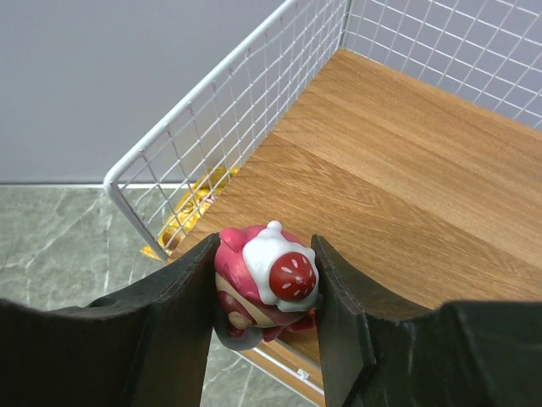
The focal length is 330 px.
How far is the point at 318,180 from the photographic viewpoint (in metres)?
0.180

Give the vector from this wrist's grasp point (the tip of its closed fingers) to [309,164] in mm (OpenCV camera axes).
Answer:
(23, -39, 35)

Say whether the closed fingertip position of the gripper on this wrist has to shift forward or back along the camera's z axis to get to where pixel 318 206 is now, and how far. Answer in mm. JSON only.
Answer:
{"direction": "forward", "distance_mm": 23}

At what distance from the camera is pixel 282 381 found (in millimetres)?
497

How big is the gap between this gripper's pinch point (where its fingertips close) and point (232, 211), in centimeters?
2.9

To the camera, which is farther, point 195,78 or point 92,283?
point 92,283

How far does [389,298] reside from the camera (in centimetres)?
7.8

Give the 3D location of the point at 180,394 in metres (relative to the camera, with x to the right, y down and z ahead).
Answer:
(-0.026, 0.052, 0.089)

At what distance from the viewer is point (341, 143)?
7.59 inches

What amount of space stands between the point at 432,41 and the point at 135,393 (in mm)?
236

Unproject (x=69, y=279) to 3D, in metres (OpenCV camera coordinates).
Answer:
(-0.357, 0.132, 0.563)

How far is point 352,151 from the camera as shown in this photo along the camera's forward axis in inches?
7.50

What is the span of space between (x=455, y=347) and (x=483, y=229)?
0.163 metres

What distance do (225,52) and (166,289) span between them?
14.90 inches

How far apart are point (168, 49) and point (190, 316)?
0.383m

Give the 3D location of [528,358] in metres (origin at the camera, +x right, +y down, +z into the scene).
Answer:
(0.022, 0.014, 0.030)

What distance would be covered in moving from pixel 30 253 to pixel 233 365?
409 mm

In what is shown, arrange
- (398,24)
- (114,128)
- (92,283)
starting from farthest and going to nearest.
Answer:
(92,283) > (114,128) > (398,24)

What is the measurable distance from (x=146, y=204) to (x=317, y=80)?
0.508 meters

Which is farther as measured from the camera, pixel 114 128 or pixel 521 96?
pixel 114 128

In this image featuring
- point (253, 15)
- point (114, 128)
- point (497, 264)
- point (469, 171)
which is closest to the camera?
point (497, 264)

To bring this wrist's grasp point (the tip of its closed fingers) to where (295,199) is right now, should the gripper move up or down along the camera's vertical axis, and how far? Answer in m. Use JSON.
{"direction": "up", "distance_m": 0.020}

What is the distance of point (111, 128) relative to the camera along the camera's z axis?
1.713ft

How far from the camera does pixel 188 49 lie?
15.68 inches

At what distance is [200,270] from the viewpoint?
0.108 meters

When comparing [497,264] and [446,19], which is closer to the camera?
[497,264]

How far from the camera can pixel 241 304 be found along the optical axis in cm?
11.8
